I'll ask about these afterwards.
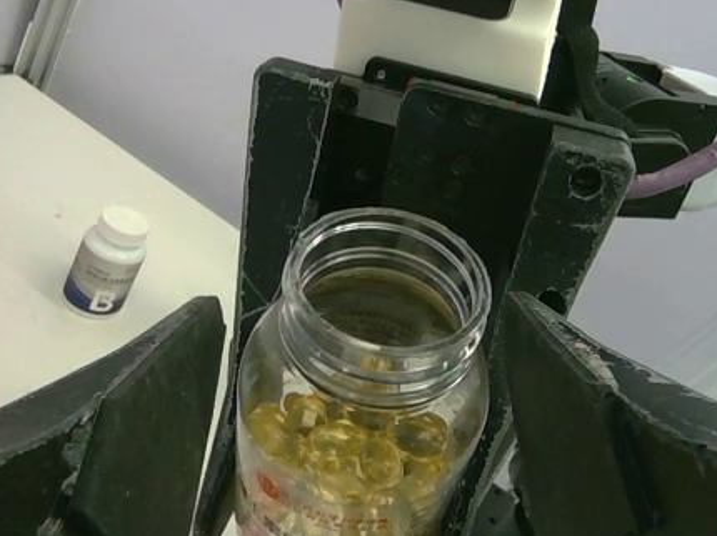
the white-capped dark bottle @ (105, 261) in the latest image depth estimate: 20.1 inches
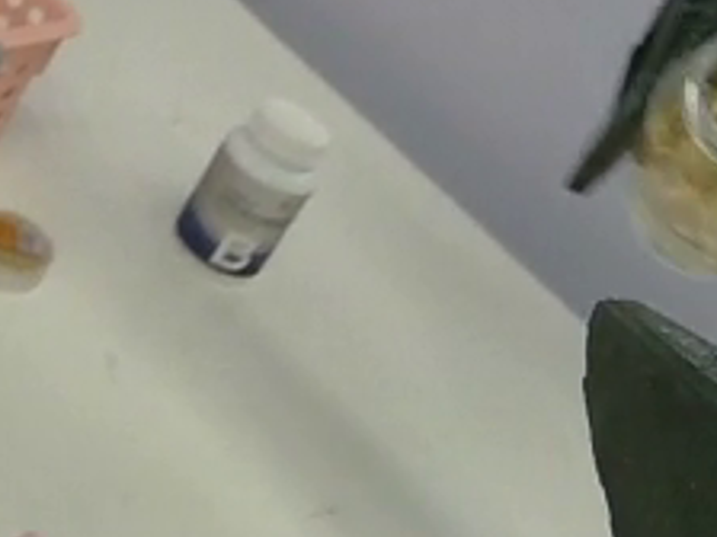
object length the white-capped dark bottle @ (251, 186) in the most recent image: 3.5 inches
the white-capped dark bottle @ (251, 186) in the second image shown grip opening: 2.0 inches
